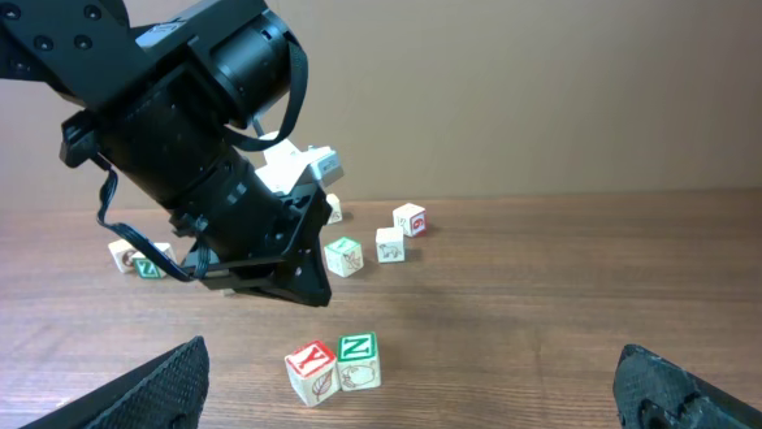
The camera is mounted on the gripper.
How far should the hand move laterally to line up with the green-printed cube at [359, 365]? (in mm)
About 41 mm to the left.
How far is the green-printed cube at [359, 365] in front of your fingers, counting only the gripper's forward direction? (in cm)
Approx. 16.9 cm.
